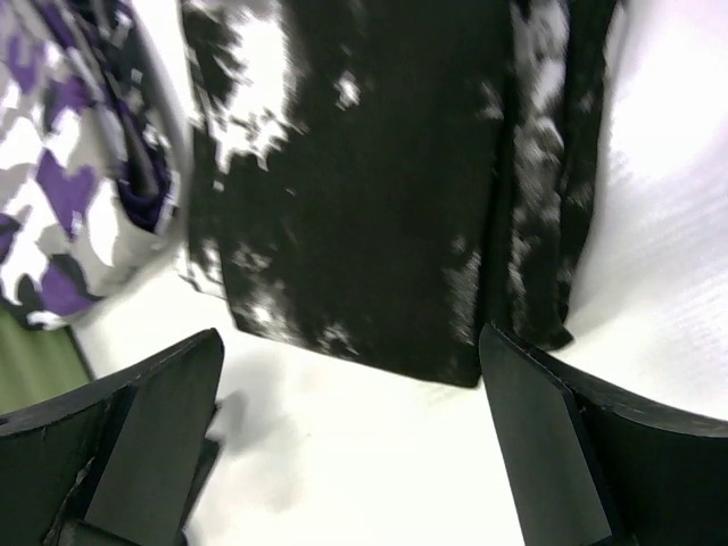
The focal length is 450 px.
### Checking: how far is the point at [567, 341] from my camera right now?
7.5 inches

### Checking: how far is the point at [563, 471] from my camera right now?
3.4 inches

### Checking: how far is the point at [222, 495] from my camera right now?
15.3 inches

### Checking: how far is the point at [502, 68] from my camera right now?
6.7 inches

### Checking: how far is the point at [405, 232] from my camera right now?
8.0 inches

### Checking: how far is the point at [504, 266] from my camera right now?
7.2 inches

